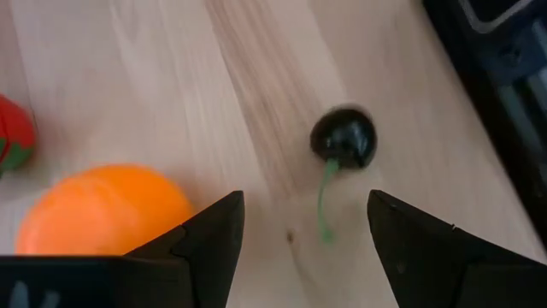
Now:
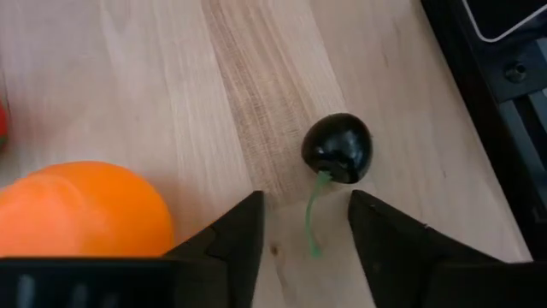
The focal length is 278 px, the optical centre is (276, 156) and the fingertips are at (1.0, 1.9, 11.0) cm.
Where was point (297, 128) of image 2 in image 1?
[304, 122]
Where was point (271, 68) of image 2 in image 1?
[276, 68]
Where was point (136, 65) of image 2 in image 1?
[151, 73]
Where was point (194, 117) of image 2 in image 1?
[207, 117]
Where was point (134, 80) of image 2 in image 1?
[151, 87]
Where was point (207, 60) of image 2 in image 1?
[216, 64]
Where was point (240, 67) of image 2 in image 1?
[247, 68]
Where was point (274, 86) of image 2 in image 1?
[280, 85]
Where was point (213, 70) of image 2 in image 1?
[222, 73]
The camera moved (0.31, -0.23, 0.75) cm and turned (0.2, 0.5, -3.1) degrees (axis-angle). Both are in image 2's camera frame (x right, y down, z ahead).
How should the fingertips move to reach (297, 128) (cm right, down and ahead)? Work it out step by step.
Same point in image 1: (304, 122)
Lens distortion: small
Without the rotation = (304, 122) rotated by (-0.2, -0.5, 3.1) degrees = (303, 125)
Shift in x = 303 - 297 = 6 px, too small to triangulate
Depth by eye ≈ 9.9 cm
Right of the camera = (x - centre x) × depth / focal length = (297 - 276) × 9.9 / 278 = 0.7 cm
Down from the camera = (y - centre y) × depth / focal length = (128 - 156) × 9.9 / 278 = -1.0 cm
Offset = (right, down, depth) - fingertips = (0.7, -1.0, 9.9) - (1.0, 1.9, 11.0) = (-0.3, -2.9, -1.1) cm
Would the fingertips close on that exact spot? no
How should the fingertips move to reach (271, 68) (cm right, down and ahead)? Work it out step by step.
Same point in image 1: (276, 68)
Lens distortion: small
Without the rotation = (276, 68) rotated by (-0.2, -0.5, 3.1) degrees = (278, 69)
Shift in x = 278 - 271 = 7 px, too small to triangulate
Depth by eye ≈ 10.6 cm
Right of the camera = (x - centre x) × depth / focal length = (271 - 276) × 10.6 / 278 = -0.2 cm
Down from the camera = (y - centre y) × depth / focal length = (68 - 156) × 10.6 / 278 = -3.4 cm
Offset = (right, down, depth) - fingertips = (-0.2, -3.4, 10.6) - (1.0, 1.9, 11.0) = (-1.2, -5.3, -0.4) cm
Would the fingertips close on that exact spot? no
